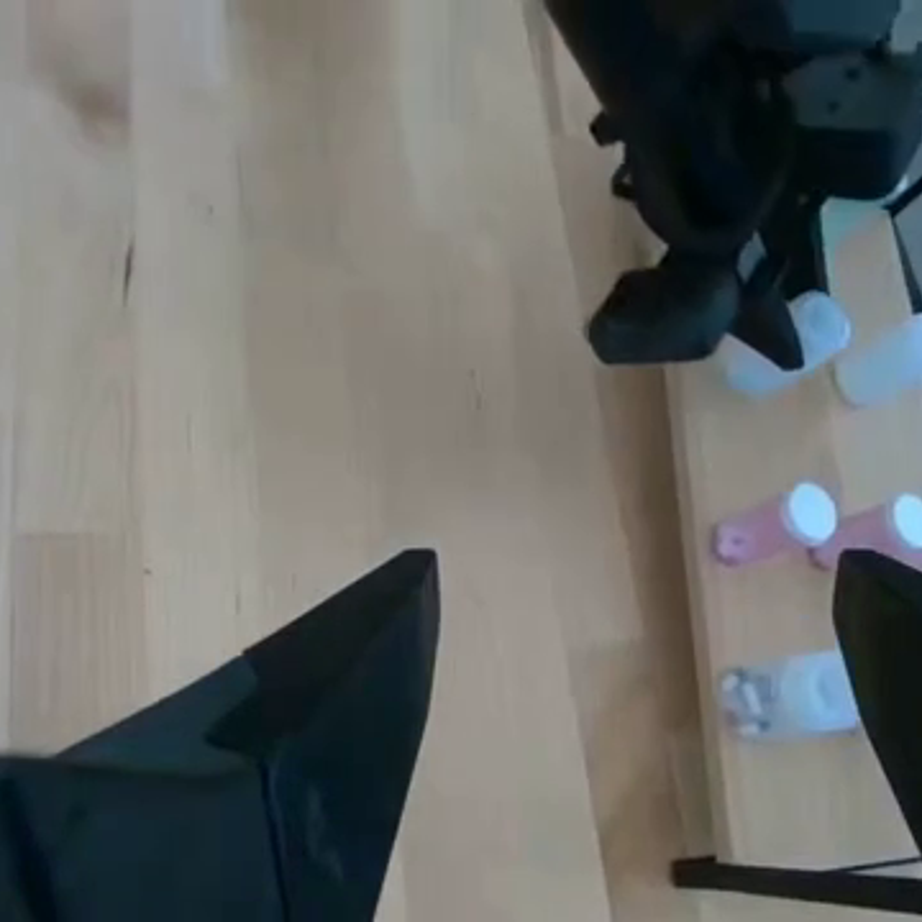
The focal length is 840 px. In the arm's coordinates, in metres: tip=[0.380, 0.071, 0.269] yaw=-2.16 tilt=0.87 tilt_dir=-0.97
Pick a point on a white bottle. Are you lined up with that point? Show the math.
White bottle: at (902, 357)
Where the gripper would land if lowered vertically: (301, 759)
Offset right in the picture: about 0.283 m
Offset up in the picture: about 0.214 m
Picture right, in the arm's axes = (cos(yaw), sin(yaw)) = (cos(-2.16), sin(-2.16)) = (-0.556, -0.831)
Picture up, in the arm's axes = (-sin(yaw), cos(yaw)) = (0.831, -0.556)
Move = offset right * picture right + offset up * picture up = 0.283 * (-0.556, -0.831) + 0.214 * (0.831, -0.556) = (0.020, -0.354) m
New position = tip + move = (0.380, 0.071) + (0.020, -0.354) = (0.400, -0.283) m
Distance to move = sqrt(0.020^2 + (-0.354)^2) = 0.355 m
Lined up (within 0.02 m)? 0.355 >= 0.02, so no
